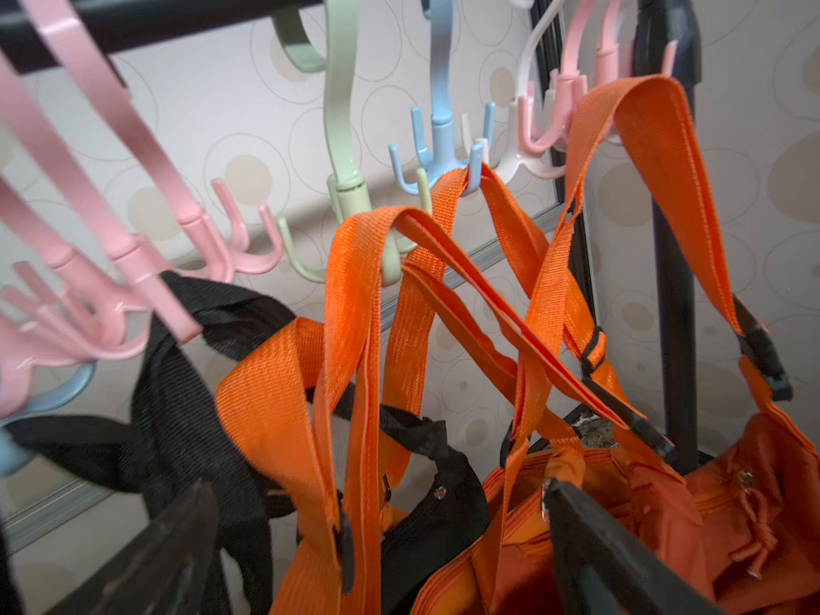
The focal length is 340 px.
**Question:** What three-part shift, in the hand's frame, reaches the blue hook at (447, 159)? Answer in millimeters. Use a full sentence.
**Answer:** Relative to the gripper's fingertips, the blue hook at (447, 159) is positioned 36mm right, 71mm up and 138mm forward.

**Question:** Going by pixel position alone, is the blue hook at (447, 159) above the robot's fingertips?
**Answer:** Yes.

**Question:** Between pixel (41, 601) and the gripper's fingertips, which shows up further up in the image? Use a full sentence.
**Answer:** In the image, the gripper's fingertips appear further up.

